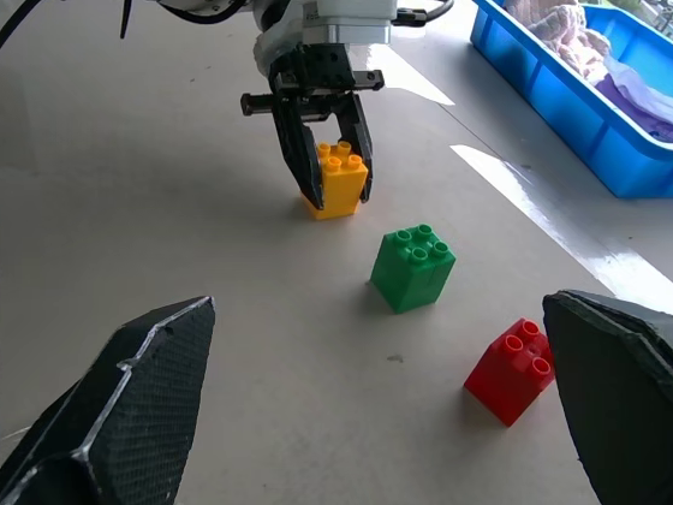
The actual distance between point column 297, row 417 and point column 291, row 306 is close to six centimetres.
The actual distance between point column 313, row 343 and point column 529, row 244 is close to eighteen centimetres.
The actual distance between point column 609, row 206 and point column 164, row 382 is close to forty centimetres.
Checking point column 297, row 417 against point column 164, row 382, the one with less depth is point column 164, row 382.
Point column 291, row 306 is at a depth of twenty-six centimetres.
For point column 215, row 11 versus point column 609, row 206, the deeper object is point column 609, row 206.
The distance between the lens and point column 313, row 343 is twenty-four centimetres.
